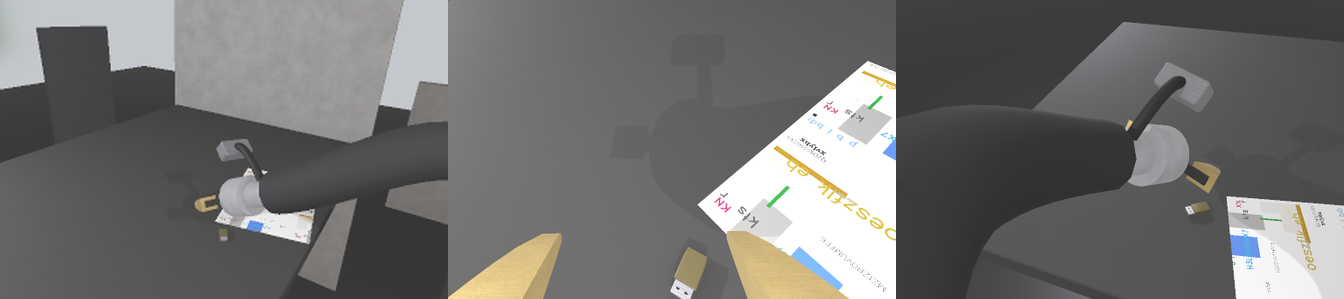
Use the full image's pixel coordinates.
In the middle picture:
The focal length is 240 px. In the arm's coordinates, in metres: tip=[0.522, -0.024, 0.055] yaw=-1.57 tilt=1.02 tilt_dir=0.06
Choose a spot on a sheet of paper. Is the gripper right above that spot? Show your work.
Sheet of paper: at (840, 188)
Where the gripper would land if lowered straight down: (656, 272)
Gap right in the image ≈ 0.162 m
Gap up in the image ≈ 0.060 m
Image right, in the arm's axes = (cos(yaw), sin(yaw)) = (cos(-1.57), sin(-1.57)) = (0.001, -1.000)
Image up, in the arm's axes = (-sin(yaw), cos(yaw)) = (1.000, 0.001)
Move = gap right * image right + gap up * image up = 0.162 * (0.001, -1.000) + 0.060 * (1.000, 0.001) = (0.060, -0.162) m
New position = tip + move = (0.522, -0.024) + (0.060, -0.162) = (0.582, -0.186) m
Length of the move = sqrt(0.060^2 + (-0.162)^2) = 0.173 m
Lined up (within 0.02 m)? 0.173 >= 0.02, so no
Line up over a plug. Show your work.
Plug: at (688, 273)
Where the gripper would land if lowered straight down: (656, 272)
Gap right in the image ≈ 0.024 m
Gap up in the image ≈ -0.003 m
Image right, in the arm's axes = (cos(yaw), sin(yaw)) = (cos(-1.57), sin(-1.57)) = (0.001, -1.000)
Image up, in the arm's axes = (-sin(yaw), cos(yaw)) = (1.000, 0.001)
Move = gap right * image right + gap up * image up = 0.024 * (0.001, -1.000) + (-0.003) * (1.000, 0.001) = (-0.003, -0.024) m
New position = tip + move = (0.522, -0.024) + (-0.003, -0.024) = (0.519, -0.048) m
Length of the move = sqrt((-0.003)^2 + (-0.024)^2) = 0.024 m
Lined up before moving (within 0.02 m)? 0.024 >= 0.02, so no
